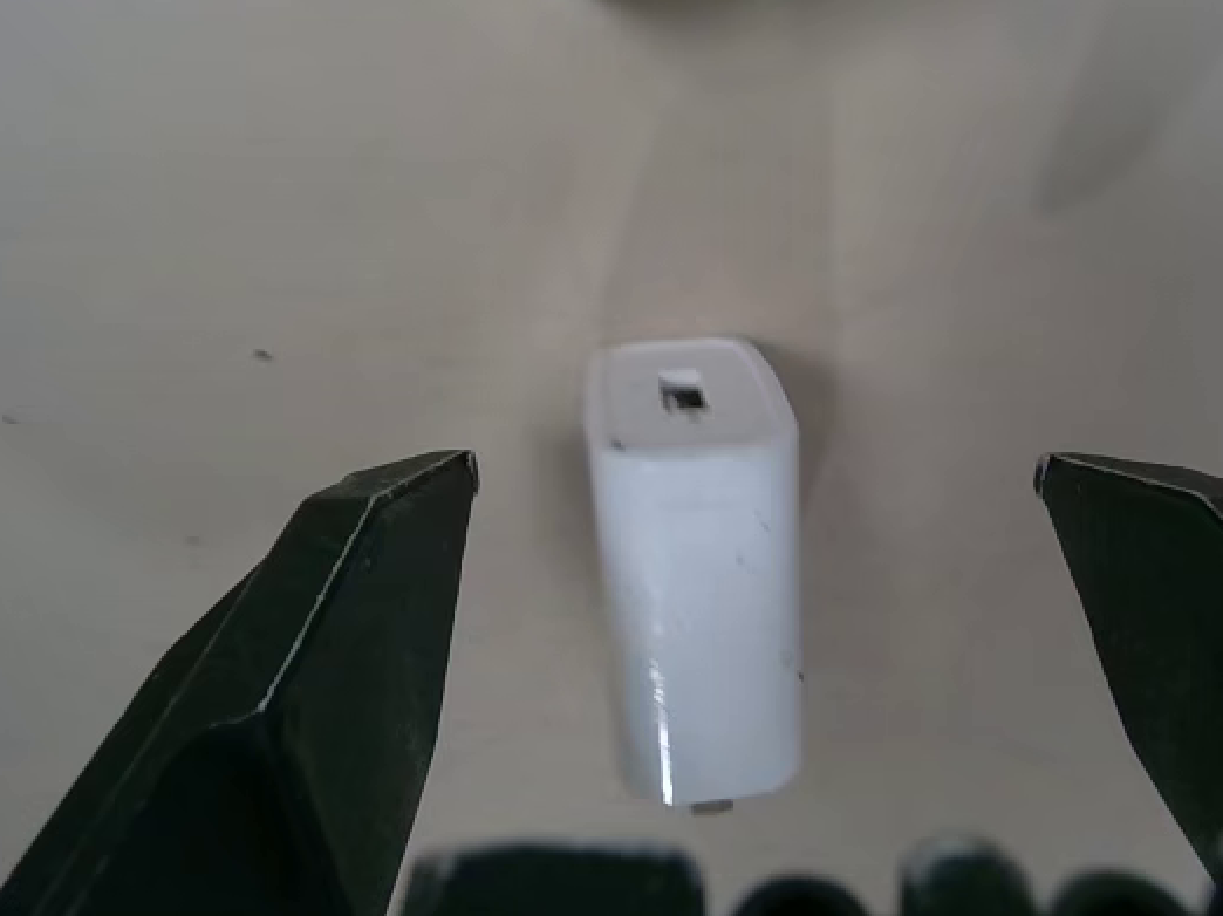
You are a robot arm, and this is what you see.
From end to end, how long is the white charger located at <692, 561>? 6.1 centimetres
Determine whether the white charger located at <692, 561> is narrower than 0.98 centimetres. nope
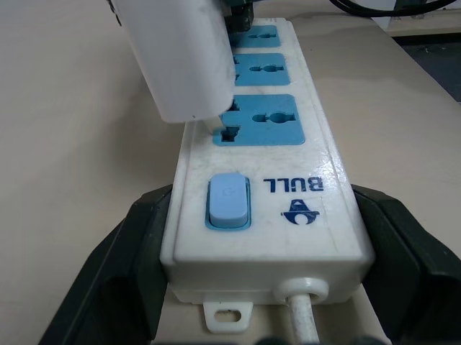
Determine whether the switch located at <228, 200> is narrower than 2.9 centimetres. yep
